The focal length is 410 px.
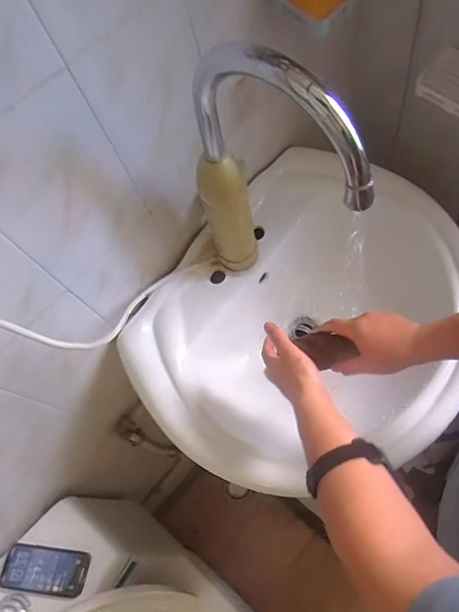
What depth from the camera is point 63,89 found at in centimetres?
44.9

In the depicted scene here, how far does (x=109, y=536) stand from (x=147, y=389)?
0.361 metres

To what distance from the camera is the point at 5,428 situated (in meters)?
0.627

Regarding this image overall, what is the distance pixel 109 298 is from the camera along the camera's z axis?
25.18 inches

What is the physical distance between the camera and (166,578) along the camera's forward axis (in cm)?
79.8

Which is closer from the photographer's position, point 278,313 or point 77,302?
point 77,302

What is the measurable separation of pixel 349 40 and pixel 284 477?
65.2 cm

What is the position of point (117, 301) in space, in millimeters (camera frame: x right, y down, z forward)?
(-155, 2, 651)

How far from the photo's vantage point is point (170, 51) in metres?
0.513

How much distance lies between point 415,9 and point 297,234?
1.157ft

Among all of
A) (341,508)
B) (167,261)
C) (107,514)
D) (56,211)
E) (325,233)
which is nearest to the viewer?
(341,508)

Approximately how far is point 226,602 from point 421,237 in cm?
87.4

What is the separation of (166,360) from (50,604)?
1.566 ft

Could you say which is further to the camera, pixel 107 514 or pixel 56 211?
pixel 107 514

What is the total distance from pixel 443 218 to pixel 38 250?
0.608 metres

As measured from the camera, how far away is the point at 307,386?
1.510 feet

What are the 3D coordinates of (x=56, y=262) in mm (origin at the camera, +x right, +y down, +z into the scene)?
(-195, -44, 544)

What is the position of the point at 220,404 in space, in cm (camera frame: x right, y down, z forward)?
(-0.9, 16.5, 66.1)

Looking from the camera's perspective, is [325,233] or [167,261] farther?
[325,233]

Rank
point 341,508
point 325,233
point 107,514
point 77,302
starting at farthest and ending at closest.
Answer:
point 107,514 > point 325,233 > point 77,302 > point 341,508

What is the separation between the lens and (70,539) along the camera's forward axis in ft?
2.457

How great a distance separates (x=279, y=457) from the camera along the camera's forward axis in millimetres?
588

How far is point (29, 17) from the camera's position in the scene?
0.401 m
